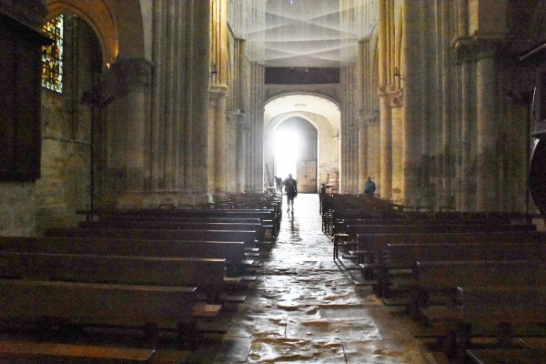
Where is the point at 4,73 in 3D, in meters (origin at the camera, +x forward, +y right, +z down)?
(6.57, -3.56, -1.44)

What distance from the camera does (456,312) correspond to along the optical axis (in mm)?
3906

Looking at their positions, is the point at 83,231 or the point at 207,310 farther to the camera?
the point at 83,231

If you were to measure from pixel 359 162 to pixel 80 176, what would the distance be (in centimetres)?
1881

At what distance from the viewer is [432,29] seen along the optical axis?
14.5 metres

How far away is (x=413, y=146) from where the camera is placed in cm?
1495

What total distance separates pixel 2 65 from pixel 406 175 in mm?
11501

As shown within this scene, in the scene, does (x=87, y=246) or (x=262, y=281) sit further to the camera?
(x=262, y=281)

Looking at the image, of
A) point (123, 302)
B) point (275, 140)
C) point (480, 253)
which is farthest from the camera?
point (275, 140)

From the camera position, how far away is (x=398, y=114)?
22.1 meters

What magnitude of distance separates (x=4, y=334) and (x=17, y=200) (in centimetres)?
333

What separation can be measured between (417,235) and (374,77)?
24437mm

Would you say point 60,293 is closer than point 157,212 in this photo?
Yes

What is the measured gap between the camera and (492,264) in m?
4.42

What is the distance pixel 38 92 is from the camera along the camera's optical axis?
7.24m

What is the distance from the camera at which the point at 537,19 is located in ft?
38.8

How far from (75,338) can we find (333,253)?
663 cm

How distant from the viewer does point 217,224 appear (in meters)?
8.00

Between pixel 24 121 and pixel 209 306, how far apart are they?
4.54m

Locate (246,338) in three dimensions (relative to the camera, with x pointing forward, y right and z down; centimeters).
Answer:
(465, -25, 147)

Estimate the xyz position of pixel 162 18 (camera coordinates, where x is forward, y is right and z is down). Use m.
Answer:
(14.57, -3.24, -4.79)

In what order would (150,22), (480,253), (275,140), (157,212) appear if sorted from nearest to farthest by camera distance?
(480,253) < (157,212) < (150,22) < (275,140)
